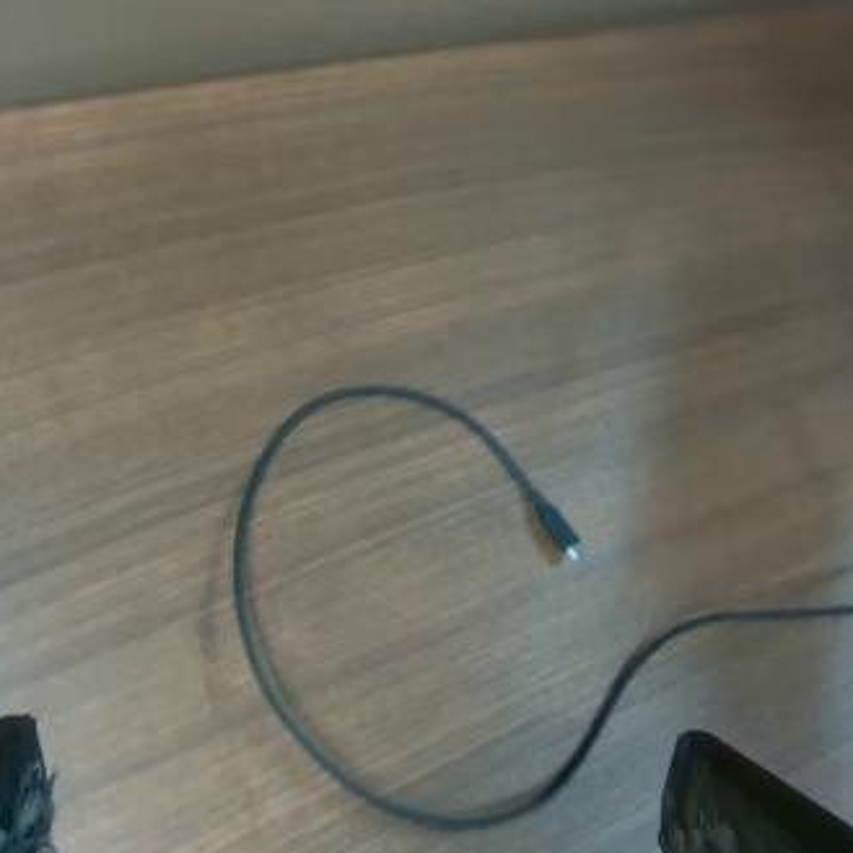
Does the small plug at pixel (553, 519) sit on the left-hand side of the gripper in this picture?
no

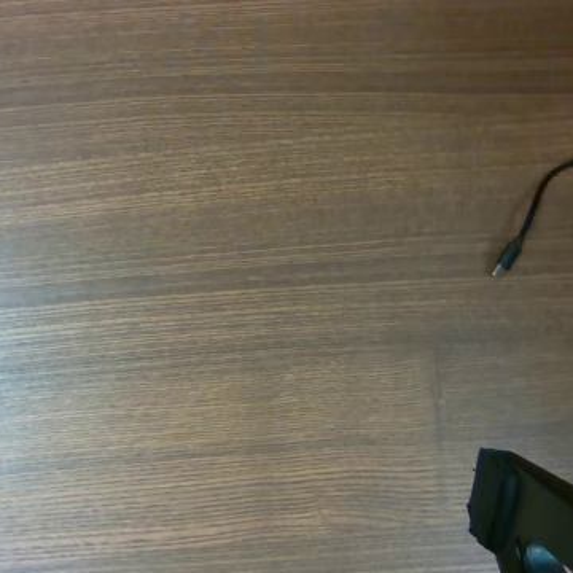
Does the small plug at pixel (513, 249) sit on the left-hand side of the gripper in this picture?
no

